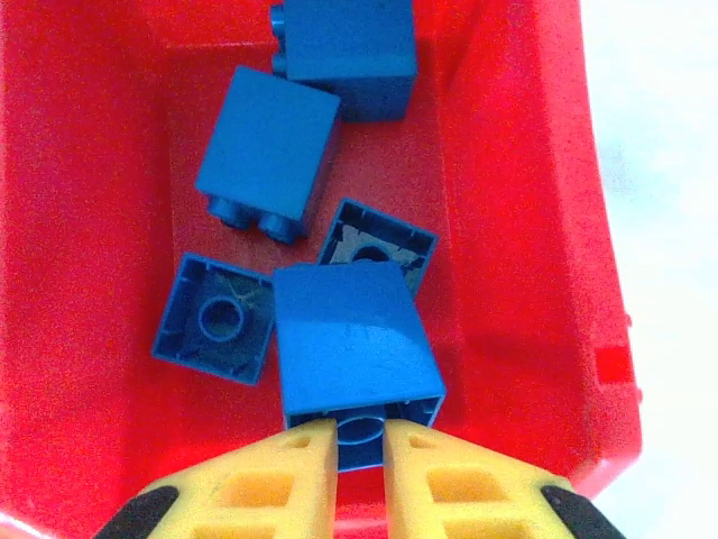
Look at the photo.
distance camera to the blue lego at (350, 344) (millimetres): 93
depth to the spot at pixel (489, 235) (millimetres): 121
camera range to the spot at pixel (524, 395) (millimetres): 106
estimated depth of the spot at pixel (22, 298) (millimetres): 80
measured depth of the spot at pixel (53, 221) (millimetres): 90
the spot at pixel (67, 235) z-depth (millimetres): 95
range to the spot at pixel (88, 79) (millimetres): 107
